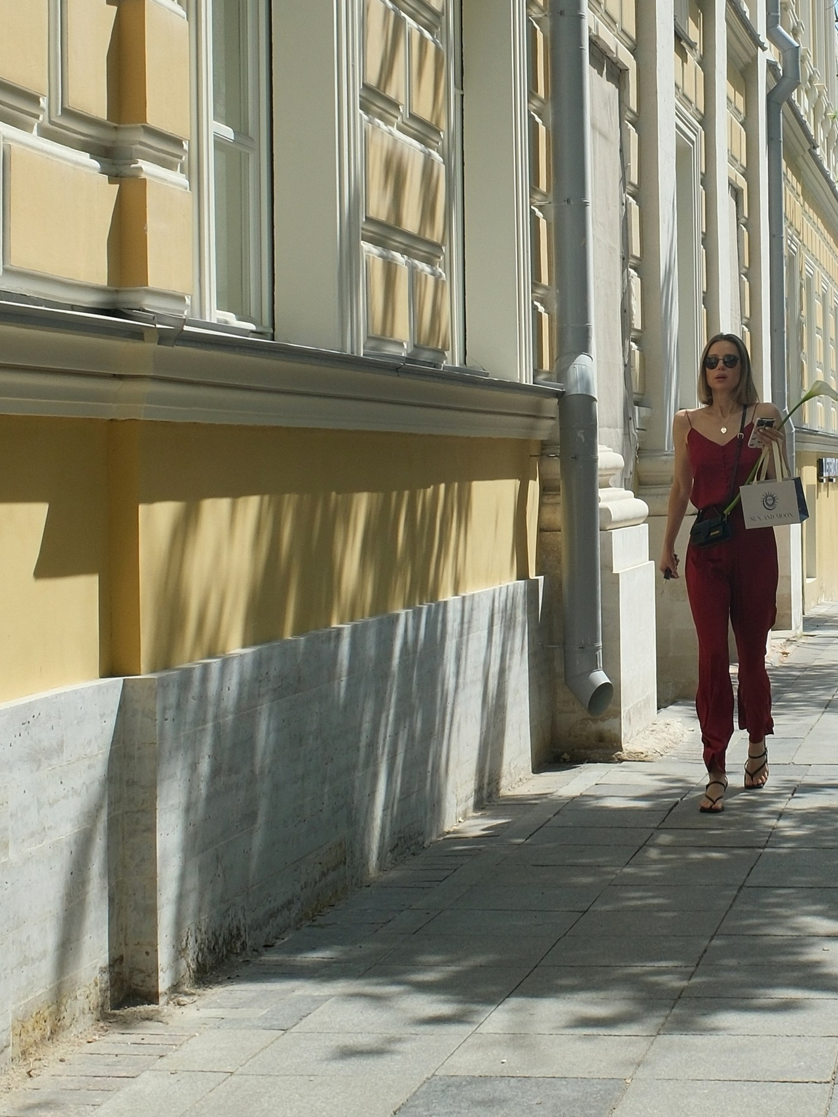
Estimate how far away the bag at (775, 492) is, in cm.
440.0
